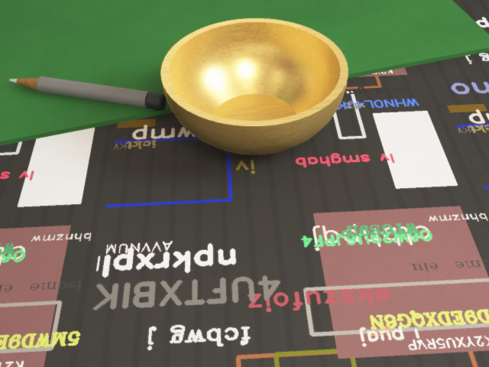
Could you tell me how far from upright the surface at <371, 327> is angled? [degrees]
90
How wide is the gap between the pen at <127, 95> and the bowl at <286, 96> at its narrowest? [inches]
0.6
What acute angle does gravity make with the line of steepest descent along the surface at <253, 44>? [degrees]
18
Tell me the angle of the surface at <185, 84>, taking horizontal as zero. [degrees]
61
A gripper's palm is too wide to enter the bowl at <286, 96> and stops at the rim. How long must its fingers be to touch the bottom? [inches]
1.3
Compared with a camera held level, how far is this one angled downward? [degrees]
45
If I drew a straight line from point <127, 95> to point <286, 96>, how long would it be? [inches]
3.4
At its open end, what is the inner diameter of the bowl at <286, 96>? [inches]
3.3
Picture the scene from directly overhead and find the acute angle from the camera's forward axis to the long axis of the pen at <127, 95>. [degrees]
75
